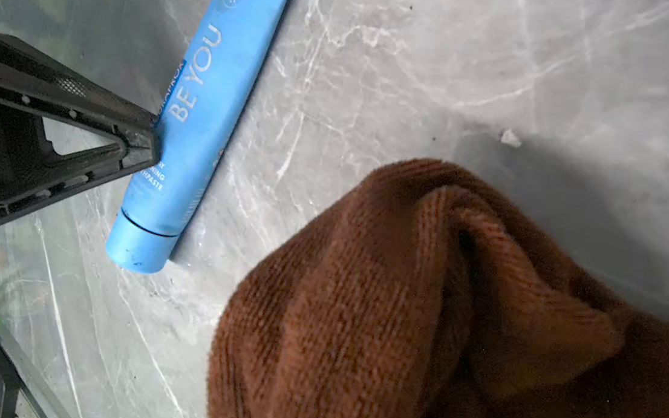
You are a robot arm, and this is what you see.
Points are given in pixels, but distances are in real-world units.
Can you measure point [129, 310] to point [173, 293]?
4.5 centimetres.
Can you measure point [221, 277] to point [31, 153]?
9.2 centimetres.
Can you measure point [661, 215] to point [300, 383]?
9.5 centimetres.
Tell me which of point [129, 310] and point [31, 153] is more distant from the lens.
Point [129, 310].
Looking at this photo, what's the depth of point [300, 383]?
7.4 centimetres.
